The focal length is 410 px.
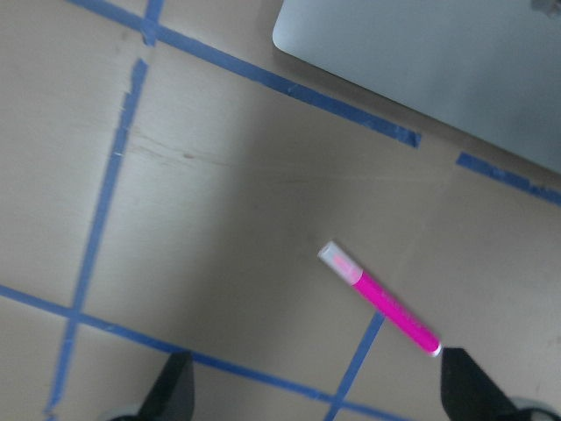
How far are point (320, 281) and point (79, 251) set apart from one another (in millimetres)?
219

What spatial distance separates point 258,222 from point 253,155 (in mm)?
59

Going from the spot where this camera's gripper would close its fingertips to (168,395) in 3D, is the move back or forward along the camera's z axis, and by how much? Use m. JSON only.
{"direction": "back", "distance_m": 0.044}

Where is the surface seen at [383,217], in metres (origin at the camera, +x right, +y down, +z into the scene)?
(0.086, 0.006, 0.353)

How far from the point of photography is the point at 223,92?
32.2cm

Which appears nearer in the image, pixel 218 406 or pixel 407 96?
pixel 407 96

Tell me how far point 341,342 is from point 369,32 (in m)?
0.276

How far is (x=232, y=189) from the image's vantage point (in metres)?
0.346

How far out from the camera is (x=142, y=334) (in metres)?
0.388

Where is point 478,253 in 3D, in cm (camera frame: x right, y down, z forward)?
(17.4, 4.0, 36.4)

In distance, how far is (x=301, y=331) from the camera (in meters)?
0.388

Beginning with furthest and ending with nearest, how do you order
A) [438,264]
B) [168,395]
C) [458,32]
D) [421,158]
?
[438,264]
[421,158]
[458,32]
[168,395]

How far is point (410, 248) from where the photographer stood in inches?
14.26

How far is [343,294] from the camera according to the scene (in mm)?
376

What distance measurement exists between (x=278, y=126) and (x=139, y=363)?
0.879ft

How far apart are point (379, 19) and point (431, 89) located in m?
0.066

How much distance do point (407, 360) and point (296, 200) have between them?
7.75 inches

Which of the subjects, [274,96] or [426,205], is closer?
[274,96]

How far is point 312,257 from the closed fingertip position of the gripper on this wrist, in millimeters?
205

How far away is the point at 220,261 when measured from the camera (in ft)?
1.201

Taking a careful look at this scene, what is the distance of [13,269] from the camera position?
37.0cm

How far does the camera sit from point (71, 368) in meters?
0.401

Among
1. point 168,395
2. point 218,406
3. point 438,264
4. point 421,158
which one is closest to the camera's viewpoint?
point 168,395

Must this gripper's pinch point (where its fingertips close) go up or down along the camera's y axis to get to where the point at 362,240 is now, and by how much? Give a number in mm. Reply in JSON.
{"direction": "up", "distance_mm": 31}

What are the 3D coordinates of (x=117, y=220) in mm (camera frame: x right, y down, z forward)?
(-145, 9, 354)

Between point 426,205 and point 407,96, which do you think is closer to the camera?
point 407,96

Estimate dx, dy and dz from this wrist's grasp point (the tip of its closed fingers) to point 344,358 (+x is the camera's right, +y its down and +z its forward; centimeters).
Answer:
(4.7, 8.7, 23.7)
